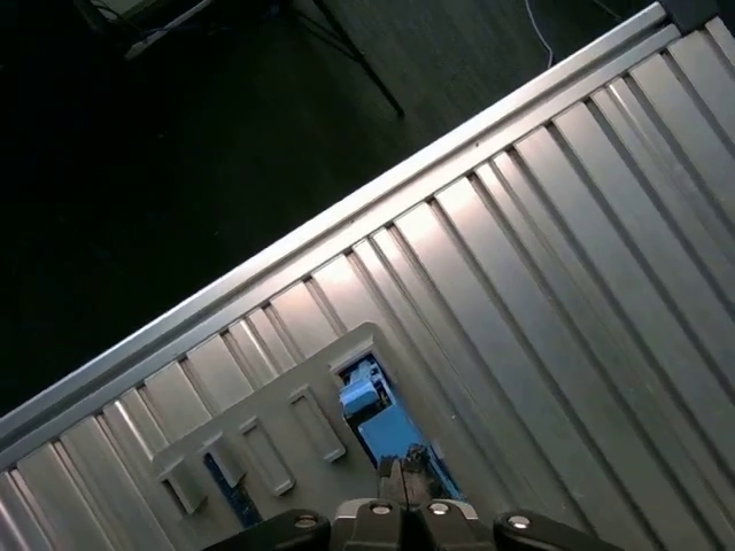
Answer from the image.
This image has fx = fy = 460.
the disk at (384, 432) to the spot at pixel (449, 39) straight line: 1157 millimeters
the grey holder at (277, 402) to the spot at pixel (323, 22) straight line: 1072 millimeters
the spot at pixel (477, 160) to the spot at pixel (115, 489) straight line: 388 millimeters
